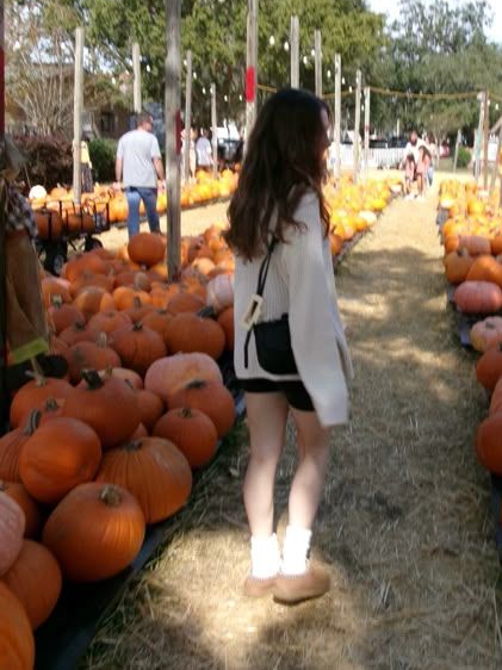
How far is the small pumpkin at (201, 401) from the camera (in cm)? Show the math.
Edge pixels: (168, 397), (229, 431)
True size ≈ 33.0 cm
Apparent size = √((229 - 168)² + (431 - 397)²) = 70 px
Focal length ≈ 730 px
Distance from the camera = focal length · true size / apparent size = 730 · 33.0 / 70 = 344.1 cm
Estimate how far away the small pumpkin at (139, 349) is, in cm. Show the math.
Edge pixels: (119, 330), (151, 365)
True size ≈ 25.7 cm
Apparent size = √((151 - 119)² + (365 - 330)²) = 47 px
Distance from the camera = focal length · true size / apparent size = 730 · 25.7 / 47 = 399.2 cm
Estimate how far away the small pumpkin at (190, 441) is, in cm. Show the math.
Edge pixels: (165, 412), (214, 455)
True size ≈ 28.3 cm
Apparent size = √((214 - 165)² + (455 - 412)²) = 65 px
Distance from the camera = focal length · true size / apparent size = 730 · 28.3 / 65 = 317.8 cm
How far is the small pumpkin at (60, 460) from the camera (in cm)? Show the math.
Edge pixels: (56, 417), (56, 503)
True size ≈ 29.7 cm
Apparent size = 503 - 417 = 86 px
Distance from the camera = focal length · true size / apparent size = 730 · 29.7 / 86 = 252.1 cm
